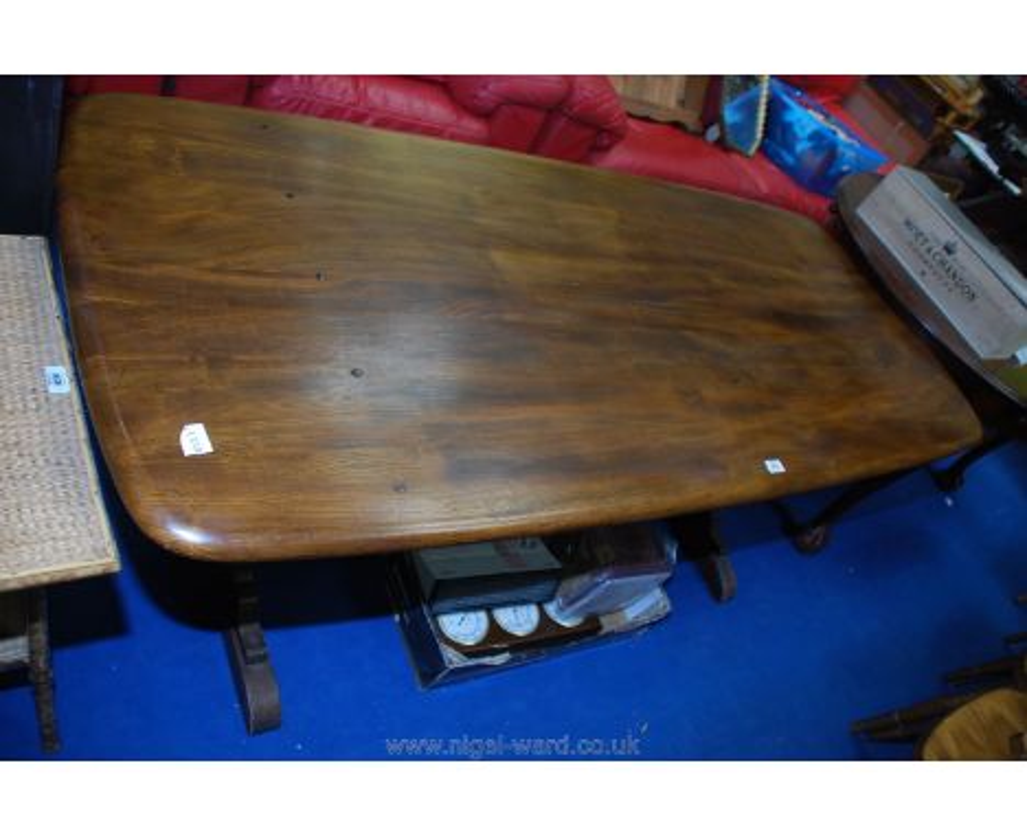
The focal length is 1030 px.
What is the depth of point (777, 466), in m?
2.006
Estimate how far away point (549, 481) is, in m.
1.742
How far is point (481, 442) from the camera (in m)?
1.748
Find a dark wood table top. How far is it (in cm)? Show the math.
Pixel: (455, 341)
Endpoints: (73, 295), (962, 400)
Apparent span = sqrt((962 - 73)**2 + (400 - 295)**2) = 895 px
Actual span ~ 165.0 cm
Depth = focal length * actual span / apparent span = 1030 * 165.0 / 895 = 189.9 cm
